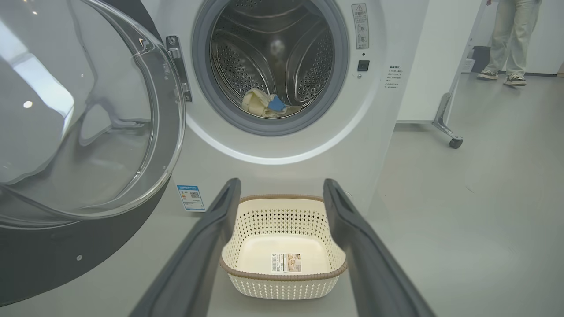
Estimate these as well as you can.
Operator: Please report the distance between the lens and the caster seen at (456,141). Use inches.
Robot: 41.2in.
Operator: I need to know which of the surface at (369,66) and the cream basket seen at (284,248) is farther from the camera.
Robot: The cream basket seen at (284,248).
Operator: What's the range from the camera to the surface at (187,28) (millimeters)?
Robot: 414mm.
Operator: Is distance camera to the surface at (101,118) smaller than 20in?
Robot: Yes.
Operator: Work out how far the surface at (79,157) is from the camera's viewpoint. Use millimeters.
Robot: 262mm.
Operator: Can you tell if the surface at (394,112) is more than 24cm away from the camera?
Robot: Yes.
